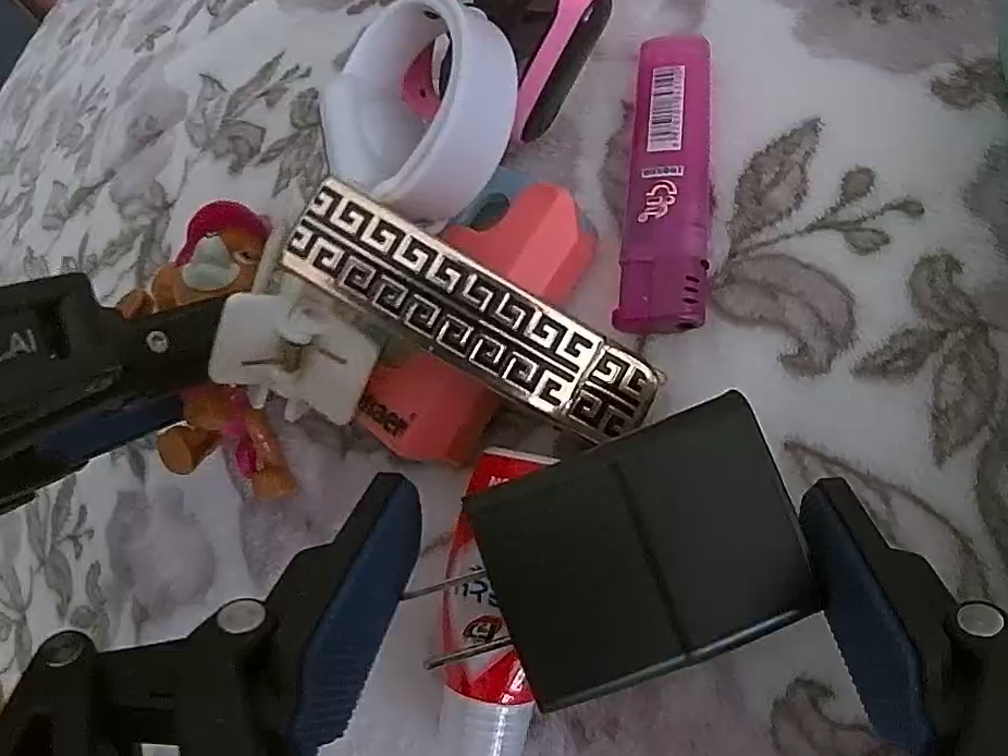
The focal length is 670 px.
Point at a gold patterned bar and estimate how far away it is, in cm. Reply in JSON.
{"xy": [472, 311], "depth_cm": 12.8}
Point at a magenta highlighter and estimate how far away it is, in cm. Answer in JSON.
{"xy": [667, 181], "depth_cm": 15.1}
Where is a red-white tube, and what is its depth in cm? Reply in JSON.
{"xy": [506, 681], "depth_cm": 11.6}
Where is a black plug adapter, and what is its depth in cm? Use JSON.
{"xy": [647, 550], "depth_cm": 9.9}
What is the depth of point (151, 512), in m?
0.181
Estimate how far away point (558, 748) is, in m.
0.123
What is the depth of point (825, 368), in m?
0.135
